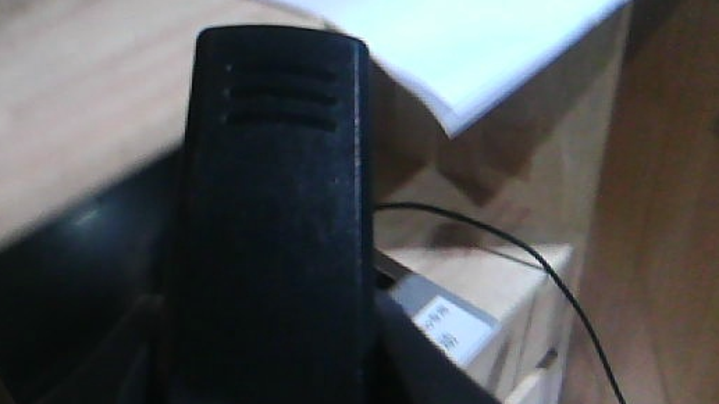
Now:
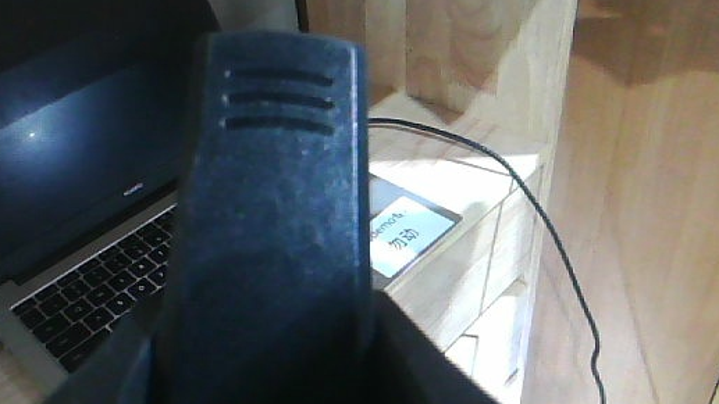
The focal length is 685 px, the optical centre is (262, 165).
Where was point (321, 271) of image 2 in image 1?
moved
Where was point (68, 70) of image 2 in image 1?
hidden
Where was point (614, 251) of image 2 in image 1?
[641, 319]
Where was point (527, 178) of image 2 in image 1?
[561, 270]
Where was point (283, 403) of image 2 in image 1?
moved
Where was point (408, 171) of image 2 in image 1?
[442, 262]
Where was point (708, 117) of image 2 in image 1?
out of view
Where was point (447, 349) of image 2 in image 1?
out of view
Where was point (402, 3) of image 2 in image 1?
hidden
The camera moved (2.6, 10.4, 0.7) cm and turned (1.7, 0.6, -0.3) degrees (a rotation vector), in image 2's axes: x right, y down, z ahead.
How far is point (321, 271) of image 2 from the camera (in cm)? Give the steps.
Match in image 1: it moved, so can't triangulate
Depth by eye ≈ 10.0 cm
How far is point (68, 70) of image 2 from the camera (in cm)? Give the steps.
Match in image 1: hidden, so can't triangulate
Depth by eye ≈ 58.4 cm
